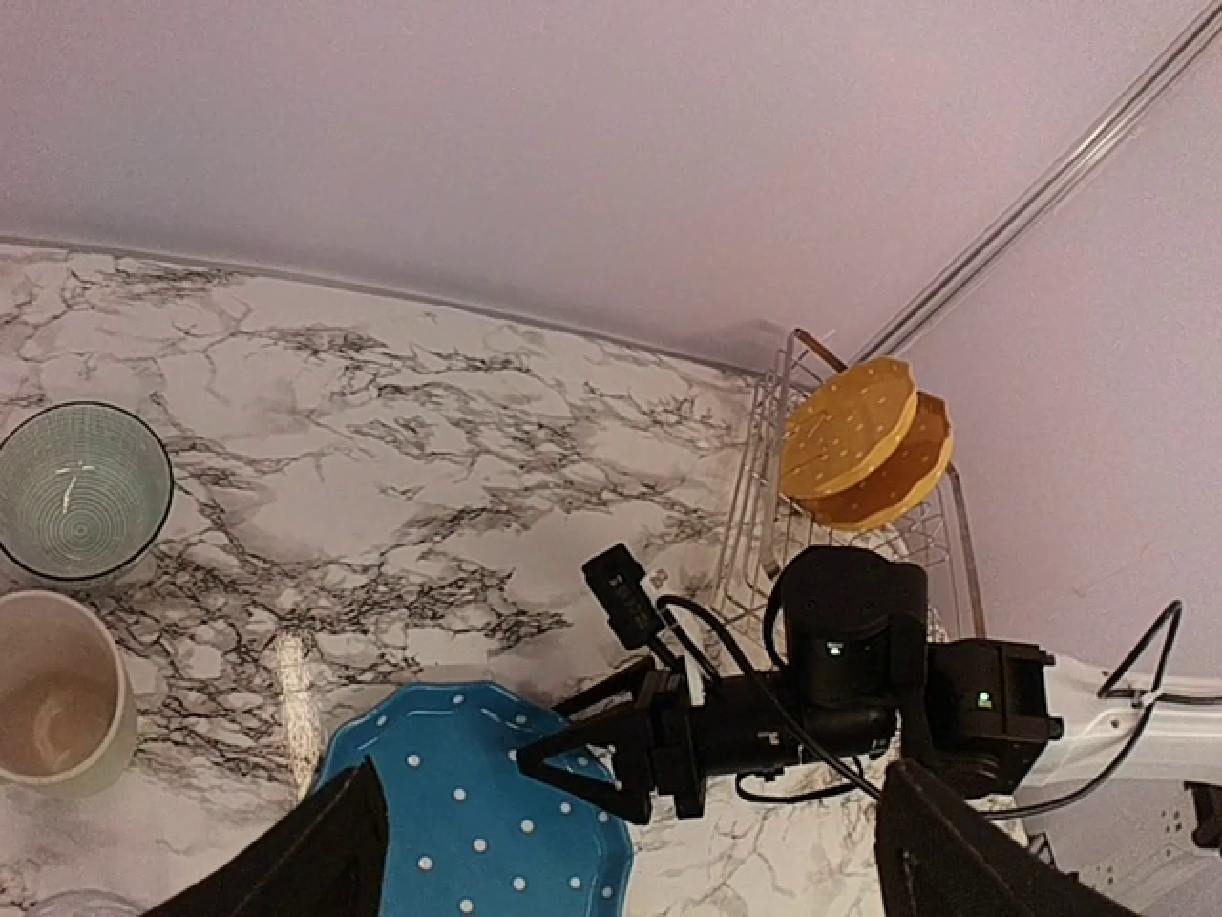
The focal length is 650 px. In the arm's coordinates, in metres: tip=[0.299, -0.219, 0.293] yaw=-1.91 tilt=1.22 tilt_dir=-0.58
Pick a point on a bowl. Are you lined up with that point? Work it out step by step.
Bowl: at (86, 476)
Where the gripper would land if lowered straight down: (337, 869)
Offset right in the picture ~ -0.216 m
Offset up in the picture ~ 0.179 m
Picture right, in the arm's axes = (cos(yaw), sin(yaw)) = (cos(-1.91), sin(-1.91)) = (-0.333, -0.943)
Picture up, in the arm's axes = (-sin(yaw), cos(yaw)) = (0.943, -0.333)
Move = offset right * picture right + offset up * picture up = -0.216 * (-0.333, -0.943) + 0.179 * (0.943, -0.333) = (0.241, 0.144) m
Goal = tip + move = (0.299, -0.219) + (0.241, 0.144) = (0.540, -0.075) m
Length of the move = sqrt(0.241**2 + 0.144**2) = 0.281 m
Lined up (within 0.02 m)? 0.281 >= 0.02, so no
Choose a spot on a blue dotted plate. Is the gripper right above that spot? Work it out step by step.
Blue dotted plate: at (485, 841)
Where the gripper would land if lowered straight down: (337, 869)
Offset right in the picture ~ 0.080 m
Offset up in the picture ~ 0.031 m
Picture right, in the arm's axes = (cos(yaw), sin(yaw)) = (cos(-1.91), sin(-1.91)) = (-0.333, -0.943)
Picture up, in the arm's axes = (-sin(yaw), cos(yaw)) = (0.943, -0.333)
Move = offset right * picture right + offset up * picture up = 0.080 * (-0.333, -0.943) + 0.031 * (0.943, -0.333) = (0.003, -0.086) m
Goal = tip + move = (0.299, -0.219) + (0.003, -0.086) = (0.302, -0.305) m
Length of the move = sqrt(0.003**2 + (-0.086)**2) = 0.086 m
Lined up (within 0.02 m)? 0.086 >= 0.02, so no
